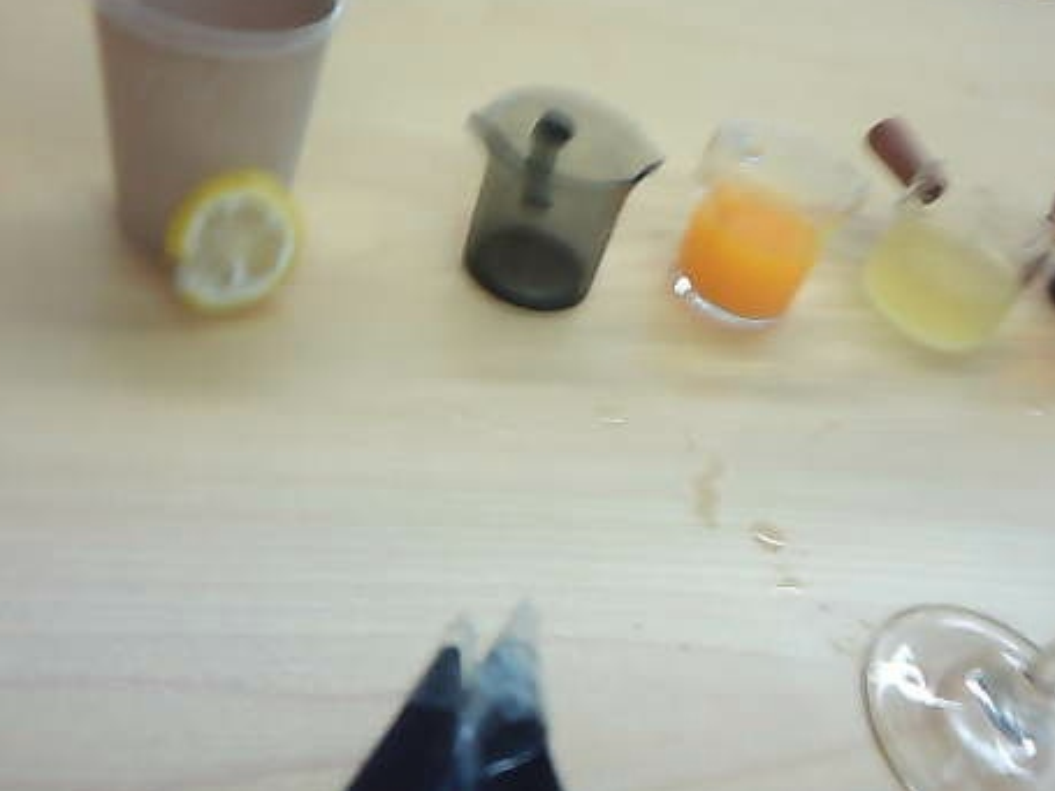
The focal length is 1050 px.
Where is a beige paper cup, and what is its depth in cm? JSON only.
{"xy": [216, 12], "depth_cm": 33.3}
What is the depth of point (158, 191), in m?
0.322
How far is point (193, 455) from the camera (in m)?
0.290
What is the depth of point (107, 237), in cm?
34.6
